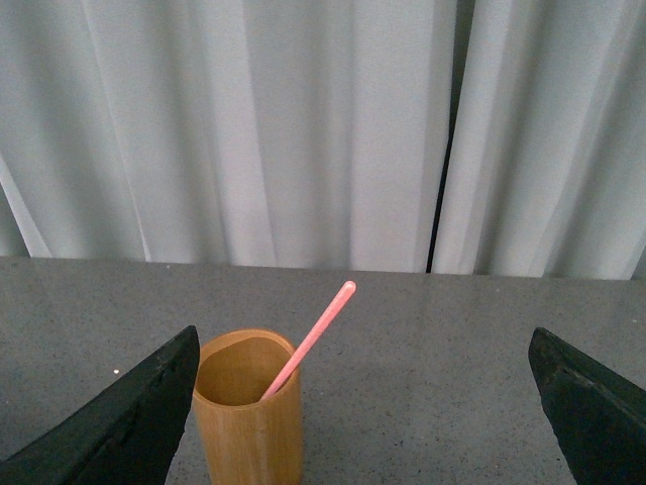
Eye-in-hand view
How much farther forward along the approach axis is the cup than the fingertips? No need to be exact.
=> About 10 cm
Distance and direction, both horizontal and vertical, from the gripper's aim to the cup? No need to be exact.
=> 6 cm left and 18 cm down
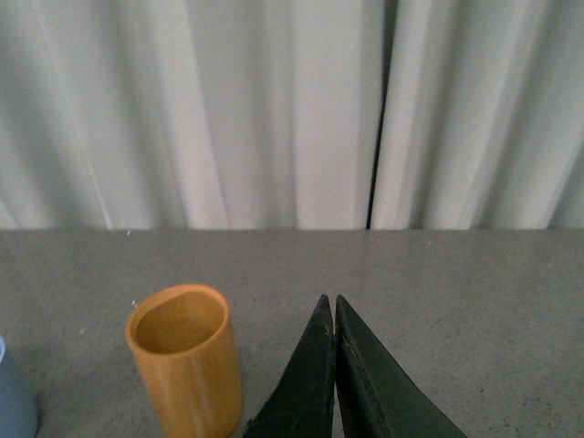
How much farther forward along the approach axis is the blue cup than the fingertips? No need to be exact.
=> About 11 cm
Distance and direction, both horizontal and vertical, from the gripper's aim to the blue cup? No need to be exact.
=> 25 cm left and 24 cm down
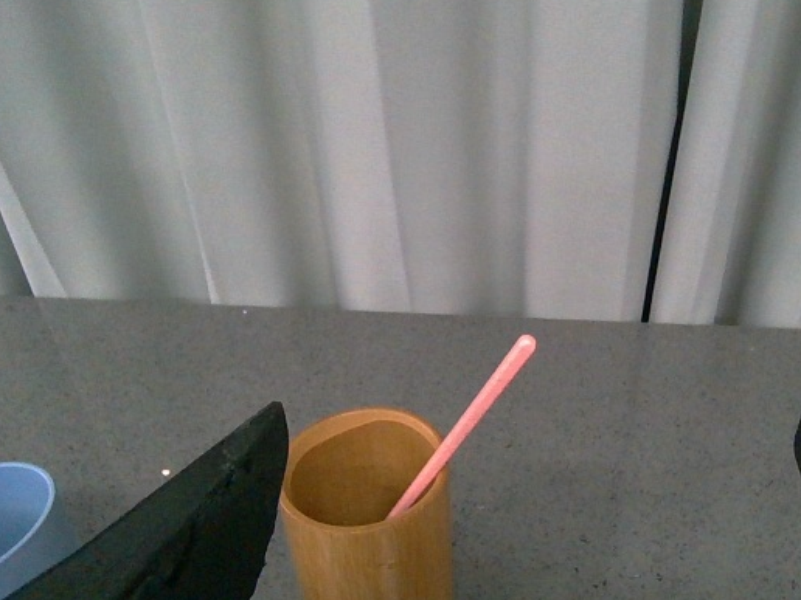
How much farther forward along the approach axis is the blue cup than the fingertips? No need to be exact.
=> About 15 cm
Distance and direction, both horizontal and vertical, from the gripper's aim to the blue cup? No need to be exact.
=> 26 cm left and 20 cm down
